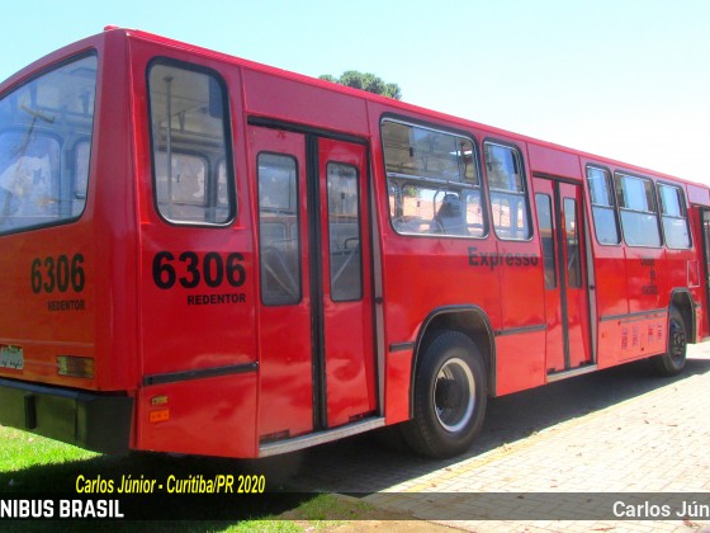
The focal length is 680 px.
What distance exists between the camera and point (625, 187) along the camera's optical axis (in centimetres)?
985

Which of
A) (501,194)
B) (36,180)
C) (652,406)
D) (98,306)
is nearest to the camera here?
(98,306)

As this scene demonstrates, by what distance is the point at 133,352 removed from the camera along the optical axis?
3834 mm

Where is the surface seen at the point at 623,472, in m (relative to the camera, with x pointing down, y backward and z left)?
(1.70, -5.67, -2.21)

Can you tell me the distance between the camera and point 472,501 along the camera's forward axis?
497 cm

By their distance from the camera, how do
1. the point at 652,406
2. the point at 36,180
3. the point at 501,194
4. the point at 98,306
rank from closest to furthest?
the point at 98,306 < the point at 36,180 < the point at 501,194 < the point at 652,406

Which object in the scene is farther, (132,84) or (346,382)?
(346,382)

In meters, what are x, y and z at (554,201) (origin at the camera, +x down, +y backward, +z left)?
(-0.78, -8.21, -2.39)

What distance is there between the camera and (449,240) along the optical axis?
20.8 feet

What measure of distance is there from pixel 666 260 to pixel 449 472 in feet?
20.9

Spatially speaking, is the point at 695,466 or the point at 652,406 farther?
the point at 652,406

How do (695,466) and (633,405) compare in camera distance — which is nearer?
(695,466)

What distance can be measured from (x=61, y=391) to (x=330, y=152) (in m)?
2.59

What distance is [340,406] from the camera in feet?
16.9

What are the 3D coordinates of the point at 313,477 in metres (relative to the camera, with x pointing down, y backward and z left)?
(1.77, -5.71, 0.35)

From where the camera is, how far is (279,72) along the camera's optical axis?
195 inches

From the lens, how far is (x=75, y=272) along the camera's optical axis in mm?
4043

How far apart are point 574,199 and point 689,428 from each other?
9.80ft

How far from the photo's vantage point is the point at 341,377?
5.21 m

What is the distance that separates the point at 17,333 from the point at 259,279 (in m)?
1.65

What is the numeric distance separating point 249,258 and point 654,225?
8.01 m

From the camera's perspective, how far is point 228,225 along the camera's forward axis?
14.3 ft

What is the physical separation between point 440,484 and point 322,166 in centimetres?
268
